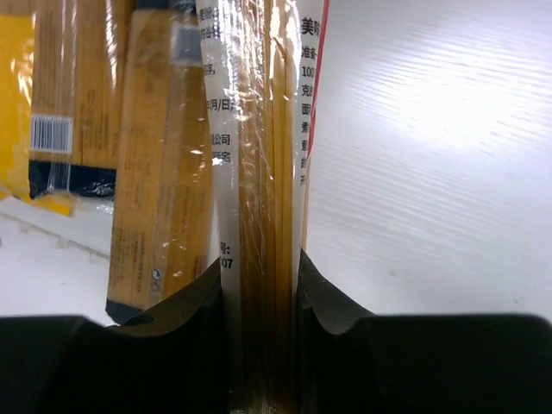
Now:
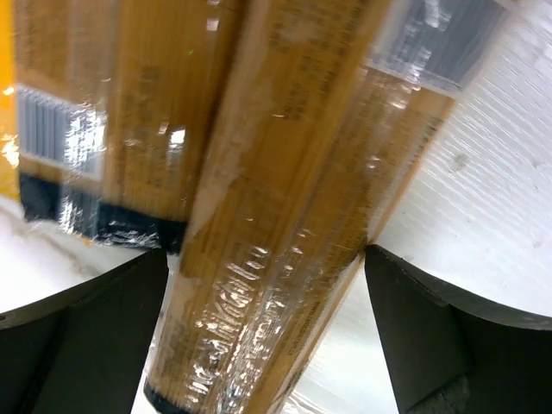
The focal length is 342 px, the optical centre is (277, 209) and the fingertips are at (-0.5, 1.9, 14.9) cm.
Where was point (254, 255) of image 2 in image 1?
[148, 164]
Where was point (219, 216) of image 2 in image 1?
[128, 150]
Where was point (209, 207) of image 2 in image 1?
[124, 147]
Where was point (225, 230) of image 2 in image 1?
[133, 156]
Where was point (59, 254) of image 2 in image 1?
[50, 237]
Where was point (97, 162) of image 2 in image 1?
[69, 142]
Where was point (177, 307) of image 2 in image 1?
[116, 218]
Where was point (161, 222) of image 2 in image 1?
[104, 170]
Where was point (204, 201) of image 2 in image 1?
[122, 146]
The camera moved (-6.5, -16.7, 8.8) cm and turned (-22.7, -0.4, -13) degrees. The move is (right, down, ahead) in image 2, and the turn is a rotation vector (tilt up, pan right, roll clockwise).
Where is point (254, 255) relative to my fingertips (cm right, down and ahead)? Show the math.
Match in image 1: (148, 164)
Lens distortion: small
Without the rotation = (148, 164) rotated by (22.7, 0.4, 13) degrees = (162, -23)
Parallax in y = -23 - 255 = -278 px
Pixels from centre = -23 - 209 = -232 px
Depth = (focal length * move down - pixels from centre * move ahead) / parallax = (342 * (-16.7) - (-232) * 8.8) / (-278) = (-5711.4 - (-2041.6)) / (-278) = -3669.8 / (-278) = 13.2 cm
Right of the camera = (x - centre x) * depth / focal length = (254 - 277) * 13.2 / 342 = -0.9 cm
Down from the camera = (y - centre y) * depth / focal length = (255 - 209) * 13.2 / 342 = 1.8 cm
Offset = (right, down, depth) - fingertips = (-0.9, 1.8, 13.2) - (-0.5, 1.9, 14.9) = (-0.4, -0.1, -1.7) cm
Between the fingers? maybe
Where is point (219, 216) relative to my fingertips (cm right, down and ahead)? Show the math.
Match in image 1: (128, 150)
Lens distortion: small
Without the rotation = (128, 150) rotated by (22.7, 0.4, 13) degrees = (140, -48)
Parallax in y = -48 - 216 = -264 px
Pixels from centre = -48 - 209 = -257 px
Depth = (focal length * move down - pixels from centre * move ahead) / parallax = (342 * (-16.7) - (-257) * 8.8) / (-264) = (-5711.4 - (-2261.6)) / (-264) = -3449.8 / (-264) = 13.1 cm
Right of the camera = (x - centre x) * depth / focal length = (219 - 277) * 13.1 / 342 = -2.2 cm
Down from the camera = (y - centre y) * depth / focal length = (216 - 209) * 13.1 / 342 = 0.3 cm
Offset = (right, down, depth) - fingertips = (-2.2, 0.3, 13.1) - (-0.5, 1.9, 14.9) = (-1.7, -1.6, -1.8) cm
Between the fingers? no
